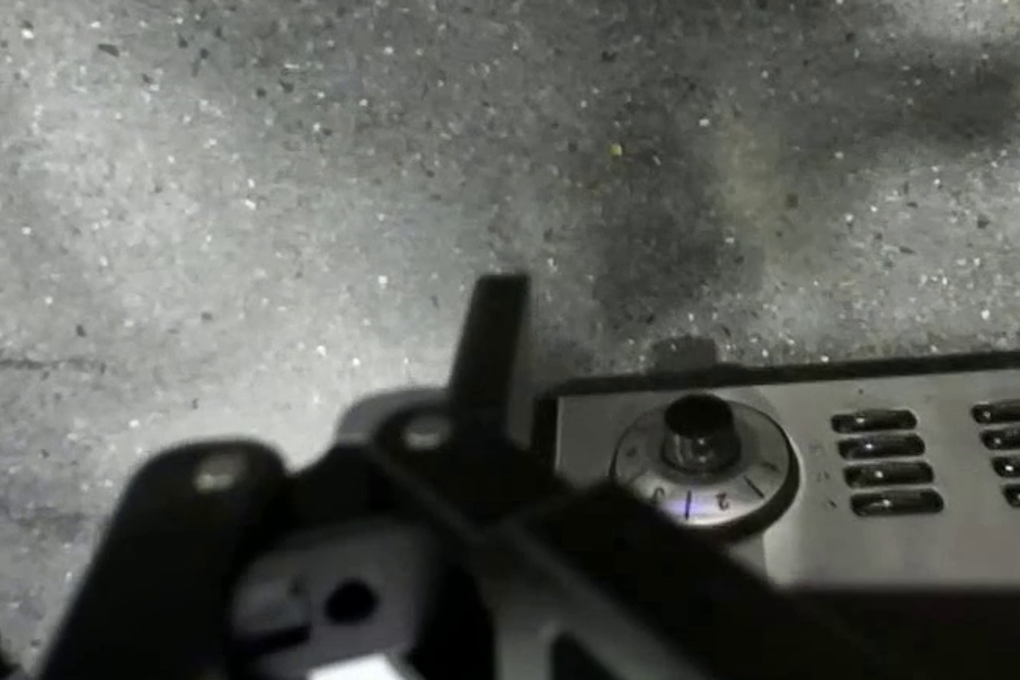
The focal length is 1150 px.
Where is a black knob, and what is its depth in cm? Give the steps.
Pixel: (706, 443)
Edge pixels: (702, 394), (702, 475)
Size in pixels = 475 - 394 = 81 px
Real size ≈ 2.2 cm
Depth = focal length * real size / size in pixels = 1150 * 2.2 / 81 = 31.2 cm
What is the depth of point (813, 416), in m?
0.337
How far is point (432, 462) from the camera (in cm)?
11.0
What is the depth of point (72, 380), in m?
0.359
